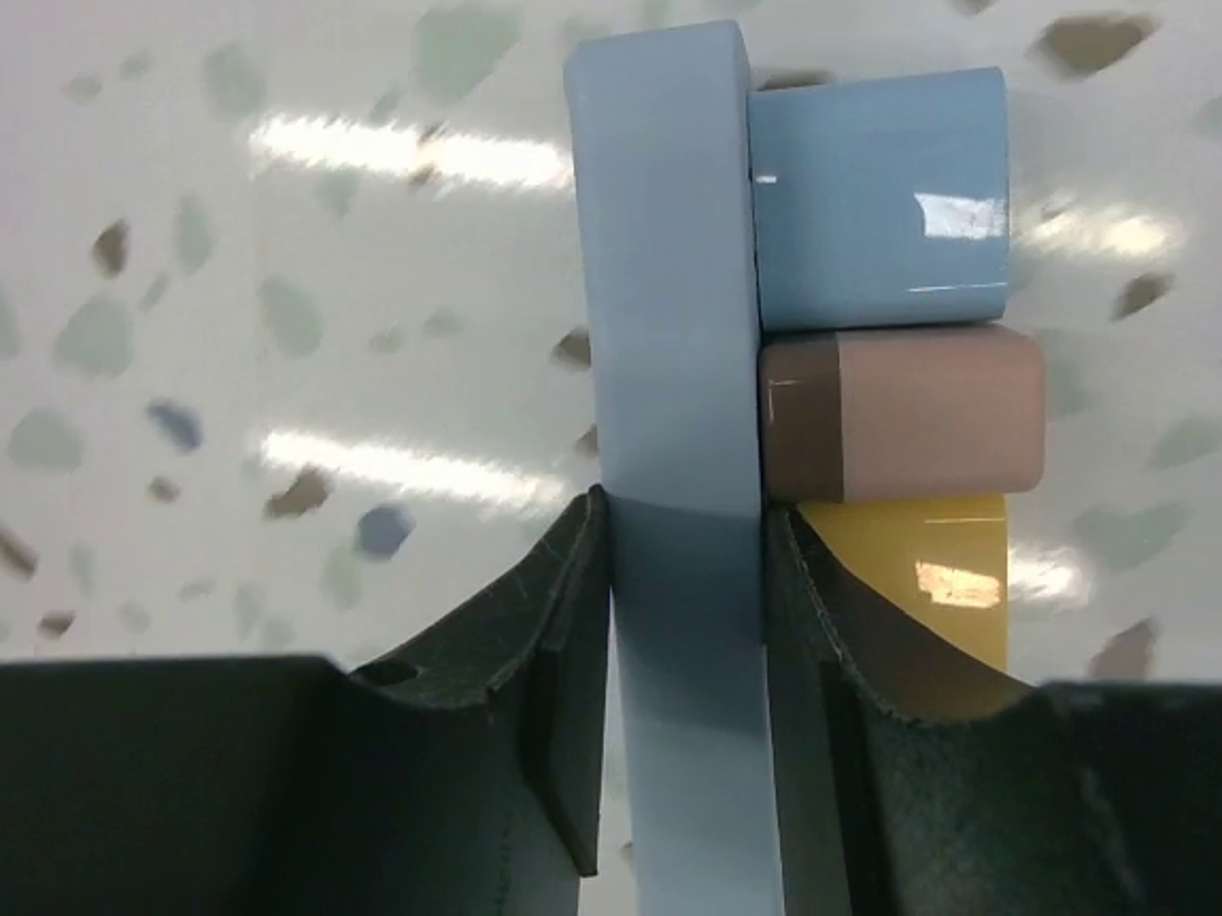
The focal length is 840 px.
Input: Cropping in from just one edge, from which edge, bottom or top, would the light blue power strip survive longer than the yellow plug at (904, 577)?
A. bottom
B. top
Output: A
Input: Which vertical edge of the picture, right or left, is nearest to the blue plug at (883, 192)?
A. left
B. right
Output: B
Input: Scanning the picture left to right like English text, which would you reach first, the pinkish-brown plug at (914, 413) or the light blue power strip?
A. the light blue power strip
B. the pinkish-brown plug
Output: A
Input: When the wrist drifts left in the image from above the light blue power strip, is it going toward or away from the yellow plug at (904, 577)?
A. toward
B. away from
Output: B
